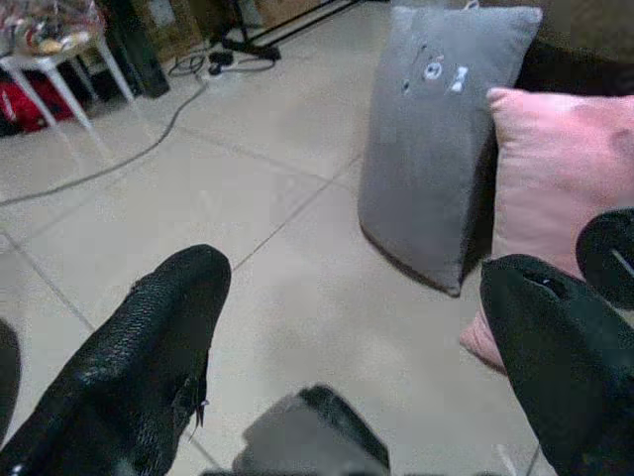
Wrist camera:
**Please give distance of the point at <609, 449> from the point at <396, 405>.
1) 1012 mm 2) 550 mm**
2

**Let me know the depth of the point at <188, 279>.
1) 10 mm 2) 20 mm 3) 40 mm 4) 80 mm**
4

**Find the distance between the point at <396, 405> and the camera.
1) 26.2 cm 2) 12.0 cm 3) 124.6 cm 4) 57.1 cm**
4

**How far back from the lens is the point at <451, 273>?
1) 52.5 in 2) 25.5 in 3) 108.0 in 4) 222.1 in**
2

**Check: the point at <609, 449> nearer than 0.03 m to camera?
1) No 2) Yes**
1

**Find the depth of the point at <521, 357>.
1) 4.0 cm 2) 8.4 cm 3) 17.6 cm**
2

